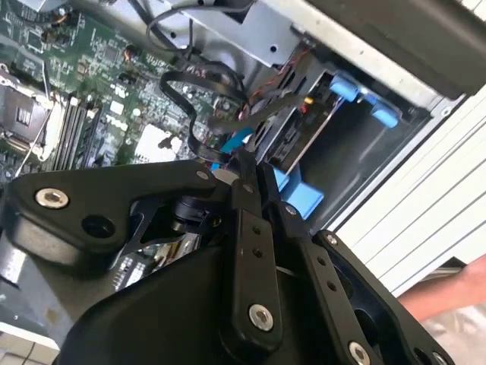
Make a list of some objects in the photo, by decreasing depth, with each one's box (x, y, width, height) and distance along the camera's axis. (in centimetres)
- green circuit board: [0, 1, 222, 165]; 32.1 cm
- black ribbon cable: [128, 0, 58, 53]; 30.3 cm
- blue plastic latch: [286, 182, 37, 37]; 22.3 cm
- blue plastic latch: [273, 168, 16, 24]; 21.6 cm
- blue plastic latch: [371, 103, 28, 26]; 18.1 cm
- blue plastic latch: [330, 75, 29, 27]; 17.6 cm

